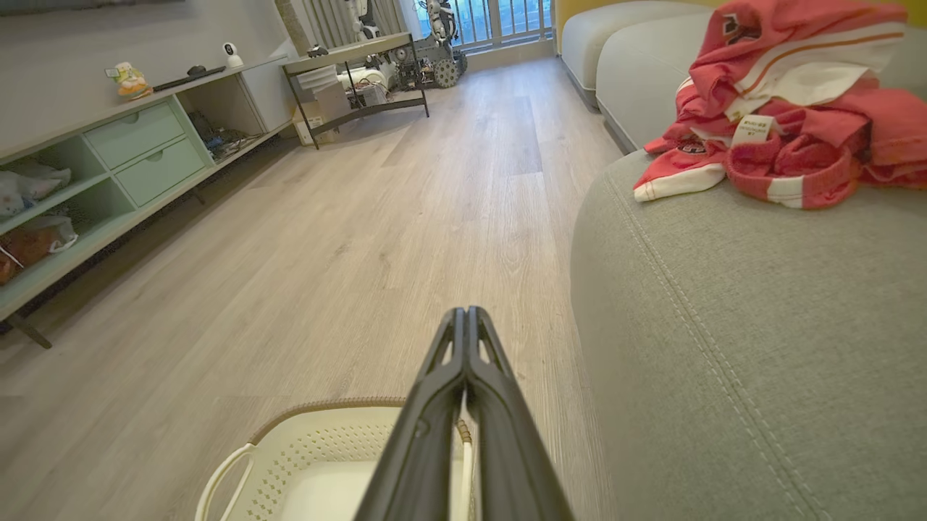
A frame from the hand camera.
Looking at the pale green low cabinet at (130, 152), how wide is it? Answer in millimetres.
roughly 138 mm
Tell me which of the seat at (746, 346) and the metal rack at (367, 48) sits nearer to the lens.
Pretty sure it's the seat.
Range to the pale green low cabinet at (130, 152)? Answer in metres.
1.310 m, roughly.
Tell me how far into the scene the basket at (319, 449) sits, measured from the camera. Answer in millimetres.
Maybe 510 mm.
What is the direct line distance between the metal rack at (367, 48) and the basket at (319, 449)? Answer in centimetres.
Looks like 207.9 cm.
